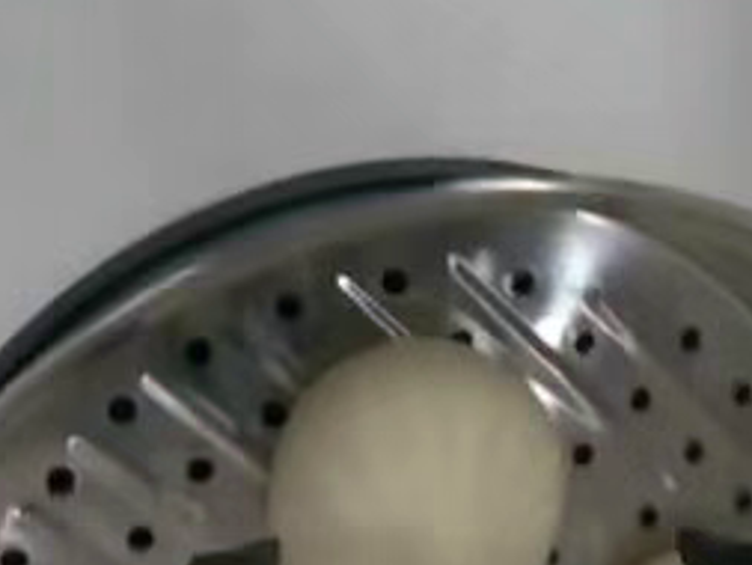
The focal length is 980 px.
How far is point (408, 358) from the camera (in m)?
0.239
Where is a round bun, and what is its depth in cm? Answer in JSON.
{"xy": [417, 495], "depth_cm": 22.4}
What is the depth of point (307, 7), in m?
0.382
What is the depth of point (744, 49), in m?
0.435
